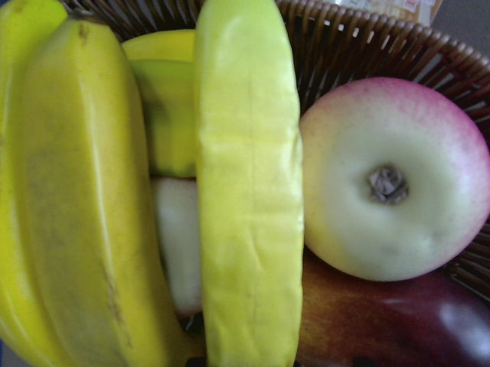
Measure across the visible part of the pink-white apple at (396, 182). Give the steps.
Actual size ≈ 7.3 cm
Edges: (392, 78), (400, 279)
Size in the image = √((400 - 392)² + (279 - 78)²) = 201 px
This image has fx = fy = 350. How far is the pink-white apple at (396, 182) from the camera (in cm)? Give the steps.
Depth = focal length · actual size / size in the image = 350 · 7.3 / 201 = 12.7 cm
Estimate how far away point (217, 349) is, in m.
0.12
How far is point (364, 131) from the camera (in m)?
0.12
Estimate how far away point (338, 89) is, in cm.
13.8
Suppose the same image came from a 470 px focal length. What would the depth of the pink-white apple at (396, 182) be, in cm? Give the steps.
Depth = focal length · actual size / size in the image = 470 · 7.3 / 201 = 17.1 cm
